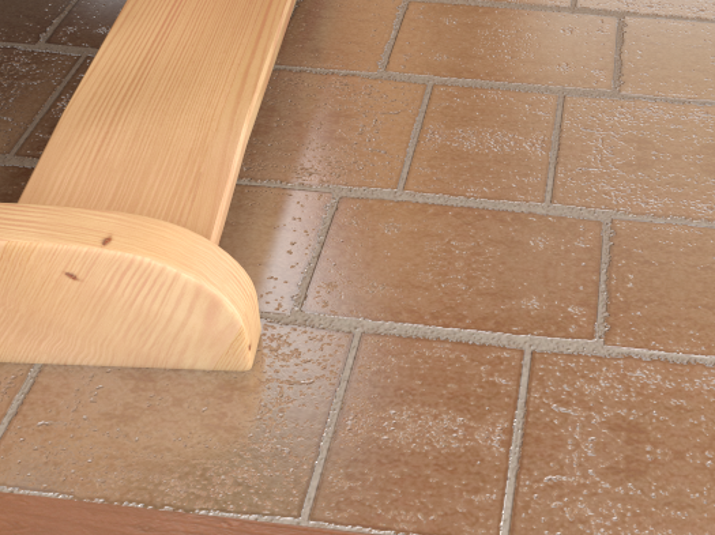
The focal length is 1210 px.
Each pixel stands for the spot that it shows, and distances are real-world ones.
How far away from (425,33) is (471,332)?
3.43 feet

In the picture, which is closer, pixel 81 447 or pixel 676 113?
pixel 81 447

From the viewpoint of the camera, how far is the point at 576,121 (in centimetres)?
261

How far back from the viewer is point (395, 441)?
1.95 m

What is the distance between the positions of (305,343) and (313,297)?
12cm

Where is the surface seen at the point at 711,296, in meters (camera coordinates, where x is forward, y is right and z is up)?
(2.17, 0.65, -0.05)

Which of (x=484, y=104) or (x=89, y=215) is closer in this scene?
(x=89, y=215)

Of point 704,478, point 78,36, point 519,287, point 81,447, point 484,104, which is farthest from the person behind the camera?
point 78,36

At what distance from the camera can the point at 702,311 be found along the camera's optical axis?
2139 millimetres

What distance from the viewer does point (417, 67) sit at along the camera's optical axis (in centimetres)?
280

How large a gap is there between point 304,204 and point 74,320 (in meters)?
0.56

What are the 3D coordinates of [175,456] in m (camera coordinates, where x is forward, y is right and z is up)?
(1.96, -0.28, -0.30)

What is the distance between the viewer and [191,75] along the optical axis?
244cm

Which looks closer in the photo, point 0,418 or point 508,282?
point 0,418

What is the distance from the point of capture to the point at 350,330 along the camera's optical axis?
7.05ft

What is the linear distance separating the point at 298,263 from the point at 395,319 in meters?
0.24

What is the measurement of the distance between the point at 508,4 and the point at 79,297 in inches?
58.2

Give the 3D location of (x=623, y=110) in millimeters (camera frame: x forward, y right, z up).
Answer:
(2631, 589, 348)

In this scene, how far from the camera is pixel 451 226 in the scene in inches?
92.6

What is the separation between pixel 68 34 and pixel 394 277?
1.19 m

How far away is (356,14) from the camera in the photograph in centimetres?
300

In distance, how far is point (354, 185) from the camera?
2.47 m

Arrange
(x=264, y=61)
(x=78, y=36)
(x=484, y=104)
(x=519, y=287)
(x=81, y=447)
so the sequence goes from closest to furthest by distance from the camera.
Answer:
(x=81, y=447)
(x=519, y=287)
(x=264, y=61)
(x=484, y=104)
(x=78, y=36)
